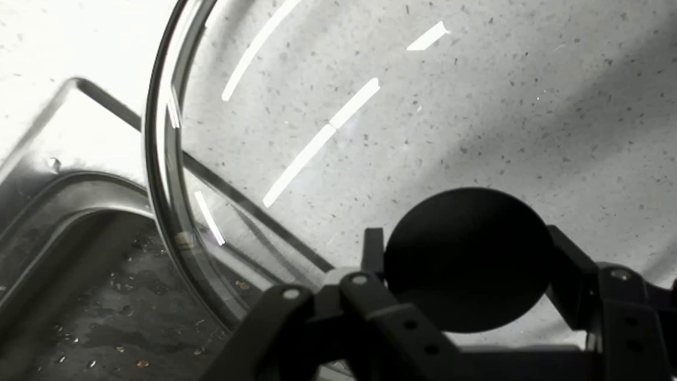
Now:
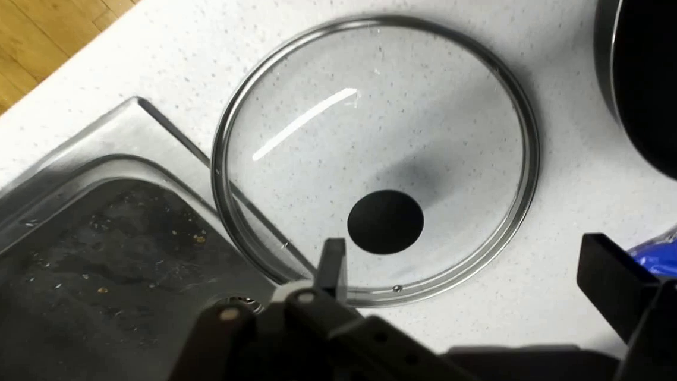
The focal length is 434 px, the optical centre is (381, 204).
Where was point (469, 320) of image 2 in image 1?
hidden
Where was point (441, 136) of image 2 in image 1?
[561, 55]
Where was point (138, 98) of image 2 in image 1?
[77, 80]
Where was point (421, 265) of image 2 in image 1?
hidden
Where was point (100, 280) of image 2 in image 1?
[138, 352]
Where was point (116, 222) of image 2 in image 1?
[140, 278]
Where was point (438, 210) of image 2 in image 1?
[569, 189]
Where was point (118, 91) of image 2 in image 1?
[48, 74]
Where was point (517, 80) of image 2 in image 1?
out of view
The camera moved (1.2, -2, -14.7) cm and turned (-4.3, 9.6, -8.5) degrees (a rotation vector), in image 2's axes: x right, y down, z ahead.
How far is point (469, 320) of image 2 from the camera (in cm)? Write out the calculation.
Same point in image 1: hidden, so can't triangulate
Depth ~ 49.5 cm
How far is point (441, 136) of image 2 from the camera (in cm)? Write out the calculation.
Same point in image 1: (561, 55)
Lens distortion: small
Corrected for the turn = (561, 55) rotated by (4.3, -9.6, 8.5) degrees = (506, 50)
Shift in y = 50 - 136 = -86 px
Pixels from centre = 50 - 204 = -154 px
Depth = (focal length * move down - pixels from centre * move ahead) / shift = (434 * (-2) - (-154) * (-14.7)) / (-86) = (-868 - 2263.8) / (-86) = -3131.8 / (-86) = 36.4 cm
